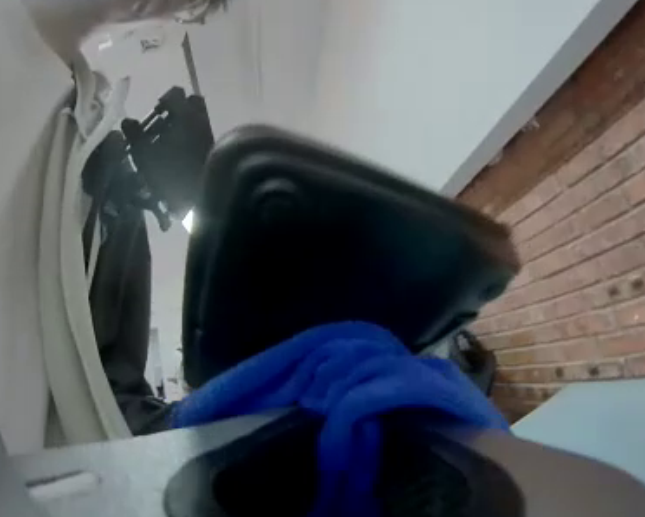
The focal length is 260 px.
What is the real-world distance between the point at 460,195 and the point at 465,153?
0.815ft

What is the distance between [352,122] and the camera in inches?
53.05

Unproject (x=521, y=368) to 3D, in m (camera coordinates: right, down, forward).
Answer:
(0.637, 0.352, 0.670)

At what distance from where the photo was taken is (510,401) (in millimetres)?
710

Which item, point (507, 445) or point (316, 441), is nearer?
point (507, 445)

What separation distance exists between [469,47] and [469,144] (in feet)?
0.87

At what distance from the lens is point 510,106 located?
0.47m

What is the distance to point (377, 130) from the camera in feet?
3.68

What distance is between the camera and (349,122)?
1400 mm

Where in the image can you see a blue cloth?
(352,396)

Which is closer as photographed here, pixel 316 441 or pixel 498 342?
pixel 316 441

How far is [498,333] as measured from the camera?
763 mm

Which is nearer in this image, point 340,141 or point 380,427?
point 380,427

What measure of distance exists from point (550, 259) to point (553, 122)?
1.170ft

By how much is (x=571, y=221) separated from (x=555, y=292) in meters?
0.20

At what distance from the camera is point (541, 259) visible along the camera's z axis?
1.911 feet

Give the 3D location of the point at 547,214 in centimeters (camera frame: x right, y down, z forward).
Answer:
(58.5, -12.6, 55.0)

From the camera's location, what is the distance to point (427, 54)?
688mm
